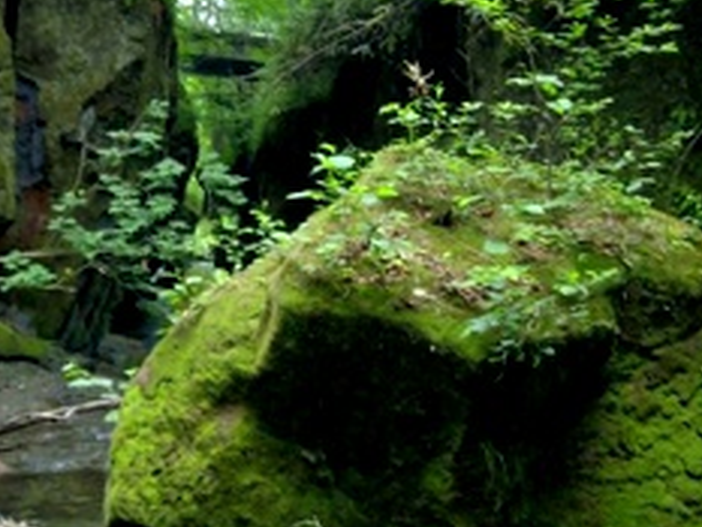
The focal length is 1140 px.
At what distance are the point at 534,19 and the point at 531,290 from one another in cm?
784

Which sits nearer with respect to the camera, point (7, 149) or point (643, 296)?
point (643, 296)

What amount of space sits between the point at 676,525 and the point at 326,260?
1.61 m

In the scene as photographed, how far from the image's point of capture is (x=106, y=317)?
1782cm

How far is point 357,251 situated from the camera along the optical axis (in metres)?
4.42

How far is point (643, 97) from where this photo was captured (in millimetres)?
11139

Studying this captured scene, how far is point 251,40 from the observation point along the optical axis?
24.0 meters

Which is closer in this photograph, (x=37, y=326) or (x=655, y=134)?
(x=655, y=134)

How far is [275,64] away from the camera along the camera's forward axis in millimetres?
16709

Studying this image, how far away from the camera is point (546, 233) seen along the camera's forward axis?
4660mm

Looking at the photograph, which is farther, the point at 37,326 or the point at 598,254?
the point at 37,326

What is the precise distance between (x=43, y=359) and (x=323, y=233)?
11.0 meters

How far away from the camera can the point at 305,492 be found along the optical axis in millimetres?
4297

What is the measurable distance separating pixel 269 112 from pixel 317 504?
525 inches

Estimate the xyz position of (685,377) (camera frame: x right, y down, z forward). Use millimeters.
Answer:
(1321, 448, 4718)

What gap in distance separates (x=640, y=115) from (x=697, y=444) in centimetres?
699

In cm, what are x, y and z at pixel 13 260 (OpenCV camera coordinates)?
(-393, -3, 1308)

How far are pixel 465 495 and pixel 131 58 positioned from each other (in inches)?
560

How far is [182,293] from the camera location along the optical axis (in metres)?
5.92

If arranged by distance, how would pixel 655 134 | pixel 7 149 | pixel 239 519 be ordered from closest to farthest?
pixel 239 519 → pixel 655 134 → pixel 7 149

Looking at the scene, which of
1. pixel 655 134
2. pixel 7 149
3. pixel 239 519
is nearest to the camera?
pixel 239 519

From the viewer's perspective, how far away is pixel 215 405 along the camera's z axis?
4410 millimetres

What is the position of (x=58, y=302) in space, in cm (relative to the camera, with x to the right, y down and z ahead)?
(-426, 57, 1645)
